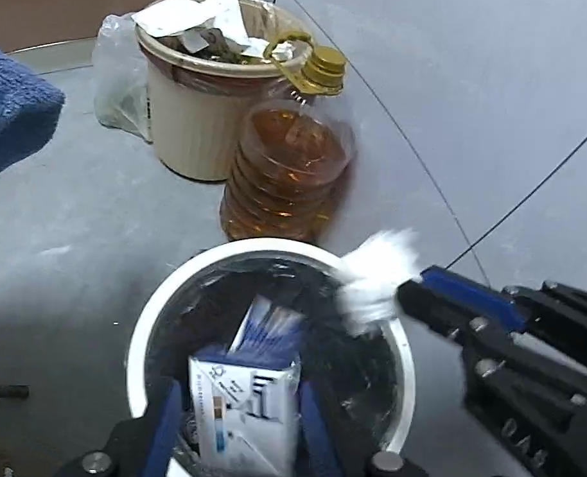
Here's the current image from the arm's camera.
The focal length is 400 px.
(1) Estimate depth: point [545, 398].
1) 0.097 m 2) 0.051 m
Solution: 1)
(2) distance from camera to point [385, 307]?
1) 0.272 m 2) 0.181 m
Solution: 2)
(3) Is point [122, 250] farther from the camera than point [82, 450], or is it the other way around?
1) point [122, 250] 2) point [82, 450]
Solution: 1)
(4) Please compute the straight-line distance between point [545, 398] and point [385, 307].
1) 0.162 m 2) 0.093 m
Solution: 2)
(5) how about point [363, 457], is it farther than 0.03 m from the camera
1) Yes 2) No
Solution: 1)
(6) What is the depth value of point [129, 244]?
1) 2.794 m 2) 1.297 m 3) 6.022 m 4) 0.602 m
Solution: 4)
